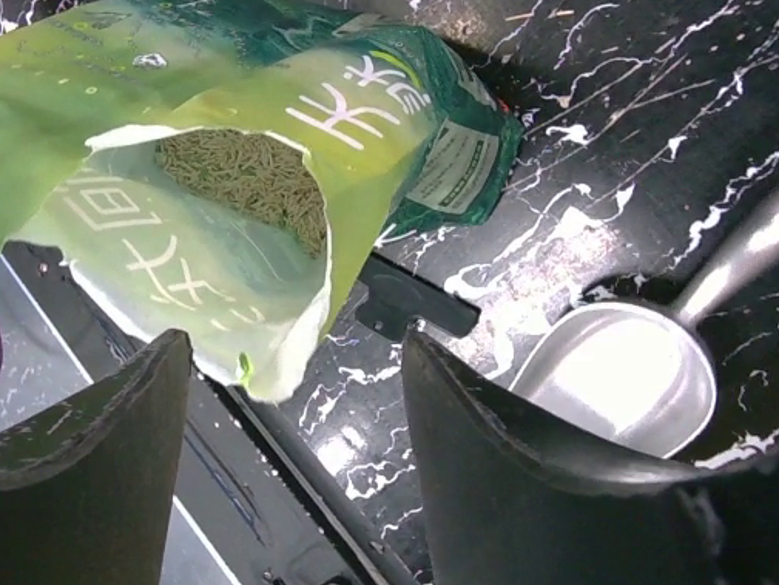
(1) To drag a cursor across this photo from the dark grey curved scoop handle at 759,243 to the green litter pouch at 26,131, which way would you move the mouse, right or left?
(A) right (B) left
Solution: (B)
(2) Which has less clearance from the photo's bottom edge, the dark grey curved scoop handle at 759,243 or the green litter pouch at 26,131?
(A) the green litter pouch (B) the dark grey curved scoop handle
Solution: (B)
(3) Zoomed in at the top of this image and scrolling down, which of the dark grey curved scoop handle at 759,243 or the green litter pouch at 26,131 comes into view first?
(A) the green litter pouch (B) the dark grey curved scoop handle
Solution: (A)
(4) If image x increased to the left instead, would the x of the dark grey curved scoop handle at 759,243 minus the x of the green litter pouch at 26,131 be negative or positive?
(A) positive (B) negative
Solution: (B)
